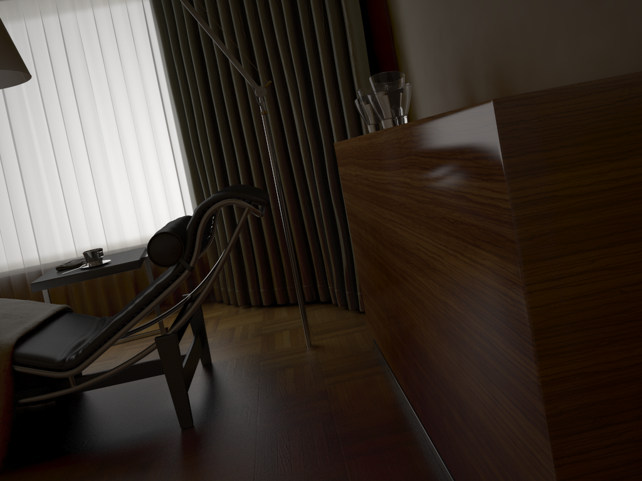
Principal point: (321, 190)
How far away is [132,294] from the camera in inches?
147

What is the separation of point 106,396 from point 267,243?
1220mm

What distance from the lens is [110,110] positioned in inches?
145

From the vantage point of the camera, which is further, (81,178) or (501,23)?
(81,178)

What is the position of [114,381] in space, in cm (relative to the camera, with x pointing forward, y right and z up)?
(224, -84, -77)

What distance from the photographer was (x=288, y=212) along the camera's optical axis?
3.22m

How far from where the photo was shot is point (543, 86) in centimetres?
141

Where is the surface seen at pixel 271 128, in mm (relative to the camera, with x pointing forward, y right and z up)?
(3161, -284, 354)

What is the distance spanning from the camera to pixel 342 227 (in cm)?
289

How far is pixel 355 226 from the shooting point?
2132 mm

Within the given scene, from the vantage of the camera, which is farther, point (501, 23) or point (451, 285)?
point (501, 23)

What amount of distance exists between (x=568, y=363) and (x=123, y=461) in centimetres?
162

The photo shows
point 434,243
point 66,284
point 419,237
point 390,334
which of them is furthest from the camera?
point 66,284

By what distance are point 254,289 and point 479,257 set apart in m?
2.71

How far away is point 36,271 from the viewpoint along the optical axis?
3697 mm

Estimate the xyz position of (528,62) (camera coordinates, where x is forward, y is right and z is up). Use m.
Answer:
(1.45, 0.55, 0.34)

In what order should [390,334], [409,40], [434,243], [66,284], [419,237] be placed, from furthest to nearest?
[66,284], [409,40], [390,334], [419,237], [434,243]

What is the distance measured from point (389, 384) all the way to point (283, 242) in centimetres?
140

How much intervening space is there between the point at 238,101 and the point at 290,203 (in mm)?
669

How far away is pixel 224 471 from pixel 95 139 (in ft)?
8.67

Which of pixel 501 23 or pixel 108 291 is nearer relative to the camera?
pixel 501 23

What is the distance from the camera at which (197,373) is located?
8.15 feet

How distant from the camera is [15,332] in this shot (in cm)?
204
